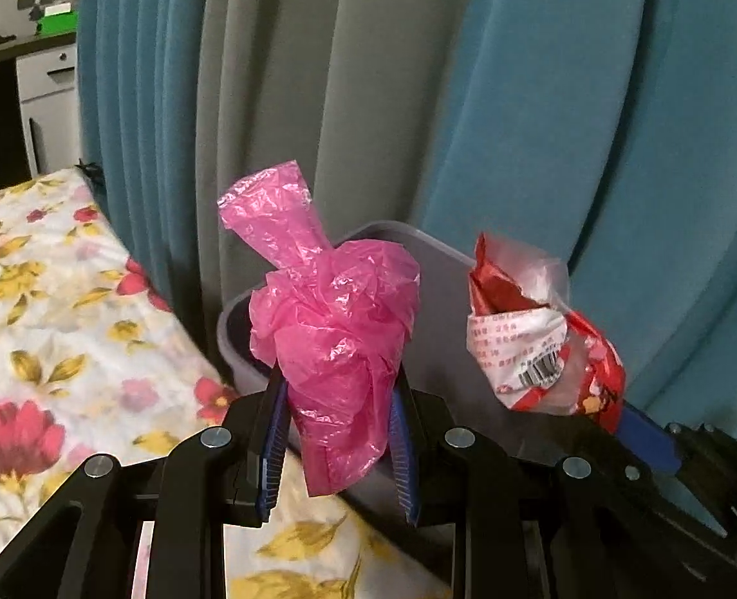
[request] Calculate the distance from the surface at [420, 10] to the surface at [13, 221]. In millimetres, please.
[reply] 484
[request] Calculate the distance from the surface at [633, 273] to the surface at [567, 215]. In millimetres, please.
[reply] 73
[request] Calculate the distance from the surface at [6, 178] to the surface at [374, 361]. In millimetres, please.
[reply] 1464
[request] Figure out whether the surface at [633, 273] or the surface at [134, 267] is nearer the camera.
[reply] surface at [633, 273]
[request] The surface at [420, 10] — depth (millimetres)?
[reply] 257
